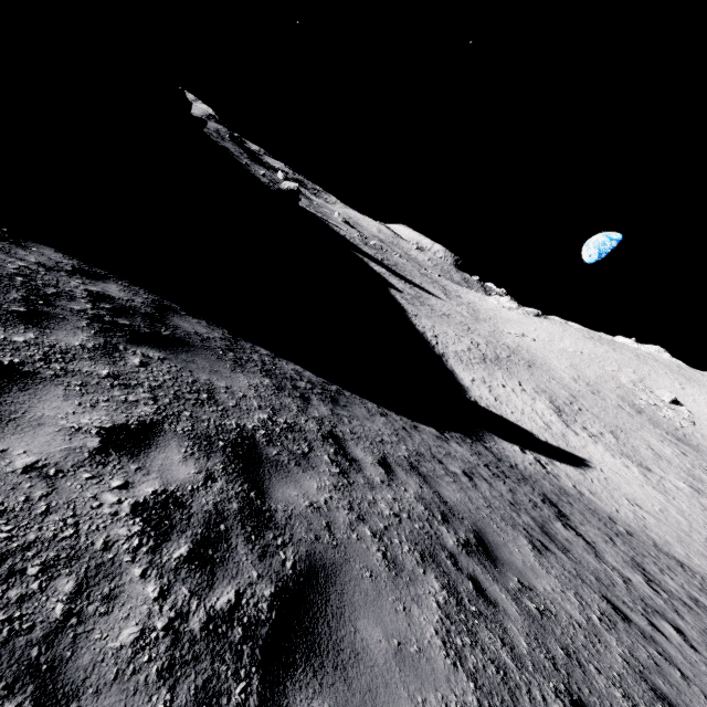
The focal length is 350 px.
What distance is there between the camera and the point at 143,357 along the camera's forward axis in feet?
14.2

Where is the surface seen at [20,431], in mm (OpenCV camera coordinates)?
(-2271, 531, 2410)

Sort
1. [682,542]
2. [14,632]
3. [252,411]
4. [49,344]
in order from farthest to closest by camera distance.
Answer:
[682,542] → [252,411] → [49,344] → [14,632]

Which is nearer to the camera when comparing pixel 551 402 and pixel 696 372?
pixel 551 402

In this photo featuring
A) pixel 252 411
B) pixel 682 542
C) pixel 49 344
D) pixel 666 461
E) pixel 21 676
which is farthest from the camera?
pixel 666 461

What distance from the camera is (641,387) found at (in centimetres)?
5141

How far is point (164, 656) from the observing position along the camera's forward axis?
1747 millimetres

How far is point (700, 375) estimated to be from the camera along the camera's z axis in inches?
2365

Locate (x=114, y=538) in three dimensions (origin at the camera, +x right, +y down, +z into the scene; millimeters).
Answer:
(-1432, 1108, 2117)

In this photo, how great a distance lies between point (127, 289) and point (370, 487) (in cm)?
526

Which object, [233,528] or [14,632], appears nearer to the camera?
[14,632]

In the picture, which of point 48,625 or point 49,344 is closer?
point 48,625

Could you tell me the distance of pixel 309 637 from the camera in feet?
7.42

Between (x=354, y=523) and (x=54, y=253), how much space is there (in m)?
6.11

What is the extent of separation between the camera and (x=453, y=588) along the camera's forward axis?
3.84m

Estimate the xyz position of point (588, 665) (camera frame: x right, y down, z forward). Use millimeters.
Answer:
(2693, 3580, 4055)

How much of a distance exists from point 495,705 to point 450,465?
6714 millimetres

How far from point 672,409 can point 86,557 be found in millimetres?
64324

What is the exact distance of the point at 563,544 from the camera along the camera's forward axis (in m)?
8.41

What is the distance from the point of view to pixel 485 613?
3760 mm

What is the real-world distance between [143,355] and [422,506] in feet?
14.7

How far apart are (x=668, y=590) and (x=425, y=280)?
238 ft

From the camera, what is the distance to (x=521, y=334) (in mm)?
62406
